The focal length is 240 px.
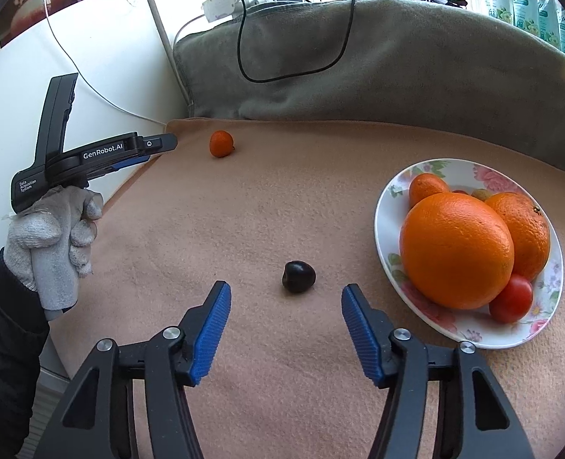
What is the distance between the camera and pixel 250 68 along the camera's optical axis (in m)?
0.299

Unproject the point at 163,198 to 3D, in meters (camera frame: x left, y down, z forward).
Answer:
(0.168, -0.043, 0.305)

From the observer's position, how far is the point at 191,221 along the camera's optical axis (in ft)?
0.841

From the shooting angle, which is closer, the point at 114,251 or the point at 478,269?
the point at 478,269

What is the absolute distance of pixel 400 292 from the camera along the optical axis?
0.405 ft

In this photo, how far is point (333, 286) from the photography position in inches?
6.61

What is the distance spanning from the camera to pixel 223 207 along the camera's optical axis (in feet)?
0.854

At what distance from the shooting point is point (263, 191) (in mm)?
262

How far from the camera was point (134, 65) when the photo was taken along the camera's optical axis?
29.6 centimetres

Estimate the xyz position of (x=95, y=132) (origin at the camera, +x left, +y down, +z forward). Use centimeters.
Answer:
(31.5, -16.2, 28.3)

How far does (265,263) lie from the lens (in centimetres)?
19.7

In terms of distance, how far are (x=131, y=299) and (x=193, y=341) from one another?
17.7 centimetres

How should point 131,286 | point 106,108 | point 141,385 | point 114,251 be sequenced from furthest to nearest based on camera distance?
point 106,108
point 114,251
point 131,286
point 141,385

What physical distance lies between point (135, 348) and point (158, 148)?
0.192 meters

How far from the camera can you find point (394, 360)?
0.064m

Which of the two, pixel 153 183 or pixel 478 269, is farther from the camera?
pixel 153 183

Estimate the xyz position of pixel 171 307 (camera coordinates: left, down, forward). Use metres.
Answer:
(0.097, 0.069, 0.184)

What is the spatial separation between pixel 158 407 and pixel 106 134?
433 millimetres

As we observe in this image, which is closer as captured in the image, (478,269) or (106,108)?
(478,269)

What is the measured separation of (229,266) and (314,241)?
0.076m

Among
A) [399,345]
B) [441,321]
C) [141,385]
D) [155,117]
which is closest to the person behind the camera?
[399,345]

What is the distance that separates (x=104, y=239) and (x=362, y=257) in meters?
0.337

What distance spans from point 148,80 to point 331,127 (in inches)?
13.97
